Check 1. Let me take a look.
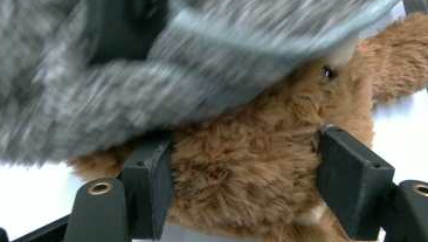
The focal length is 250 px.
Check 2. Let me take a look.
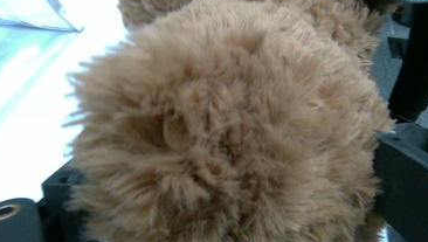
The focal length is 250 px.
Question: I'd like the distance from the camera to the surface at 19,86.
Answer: 24.7 cm

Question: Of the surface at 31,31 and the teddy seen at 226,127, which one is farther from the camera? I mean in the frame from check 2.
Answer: the surface at 31,31

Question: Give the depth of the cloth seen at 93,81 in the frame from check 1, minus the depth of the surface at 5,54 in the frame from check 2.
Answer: -18.9 cm

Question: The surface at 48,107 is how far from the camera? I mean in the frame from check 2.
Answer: 23.0 cm

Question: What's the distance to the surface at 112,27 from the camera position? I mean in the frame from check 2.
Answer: 29.9 cm

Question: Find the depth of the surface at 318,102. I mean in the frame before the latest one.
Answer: 9.0 cm

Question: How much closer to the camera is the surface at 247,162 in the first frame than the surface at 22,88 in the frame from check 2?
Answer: 15.8 cm

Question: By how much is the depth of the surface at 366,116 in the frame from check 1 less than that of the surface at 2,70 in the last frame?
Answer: 15.8 cm

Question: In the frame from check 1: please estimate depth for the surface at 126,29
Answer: 8.0 cm

